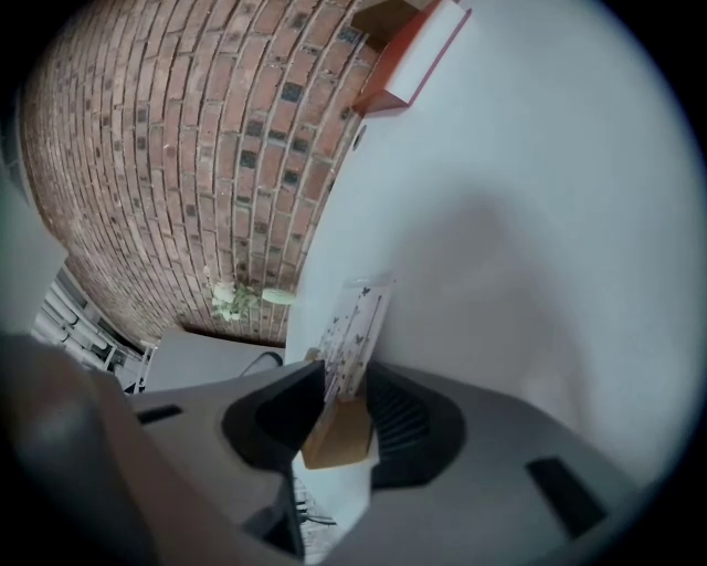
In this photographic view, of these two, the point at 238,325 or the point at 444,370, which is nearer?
the point at 444,370

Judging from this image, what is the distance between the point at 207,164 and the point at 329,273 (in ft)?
1.424

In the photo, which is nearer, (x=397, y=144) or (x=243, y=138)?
(x=397, y=144)

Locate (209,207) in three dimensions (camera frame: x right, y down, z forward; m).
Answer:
(-0.396, -0.215, 0.382)

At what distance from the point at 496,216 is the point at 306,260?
53.6cm

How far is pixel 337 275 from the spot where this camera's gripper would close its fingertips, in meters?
0.147

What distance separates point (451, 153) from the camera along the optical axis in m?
0.081

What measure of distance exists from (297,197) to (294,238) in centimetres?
13.4

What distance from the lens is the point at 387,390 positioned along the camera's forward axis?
0.256ft

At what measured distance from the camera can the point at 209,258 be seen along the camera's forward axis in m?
0.508

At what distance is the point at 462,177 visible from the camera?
75 mm

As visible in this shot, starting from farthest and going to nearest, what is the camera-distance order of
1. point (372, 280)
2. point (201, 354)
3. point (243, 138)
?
point (201, 354)
point (243, 138)
point (372, 280)

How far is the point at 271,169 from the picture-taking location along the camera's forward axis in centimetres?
35.0

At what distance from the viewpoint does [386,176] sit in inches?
6.16

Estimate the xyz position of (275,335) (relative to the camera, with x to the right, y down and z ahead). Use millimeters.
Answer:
(-440, 342, 979)

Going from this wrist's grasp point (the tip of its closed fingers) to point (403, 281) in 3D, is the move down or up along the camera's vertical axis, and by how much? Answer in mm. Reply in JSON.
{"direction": "up", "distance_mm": 53}

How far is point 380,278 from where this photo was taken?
0.428 feet

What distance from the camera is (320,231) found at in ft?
1.365

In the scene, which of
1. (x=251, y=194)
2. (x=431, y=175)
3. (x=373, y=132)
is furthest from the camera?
(x=251, y=194)

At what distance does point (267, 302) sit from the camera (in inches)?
28.81

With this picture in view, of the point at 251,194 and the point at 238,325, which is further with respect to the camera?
the point at 238,325

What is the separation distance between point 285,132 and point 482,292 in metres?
0.458

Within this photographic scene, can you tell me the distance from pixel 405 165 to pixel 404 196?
0.034m

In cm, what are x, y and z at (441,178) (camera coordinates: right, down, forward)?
(6.1, -6.6, 8.9)

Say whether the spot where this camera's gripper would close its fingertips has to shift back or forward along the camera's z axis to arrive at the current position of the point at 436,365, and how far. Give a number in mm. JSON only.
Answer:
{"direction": "back", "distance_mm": 33}

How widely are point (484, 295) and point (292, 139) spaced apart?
453 millimetres

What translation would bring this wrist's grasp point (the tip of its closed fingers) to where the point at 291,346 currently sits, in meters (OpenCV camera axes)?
(-0.177, 0.167, 0.421)
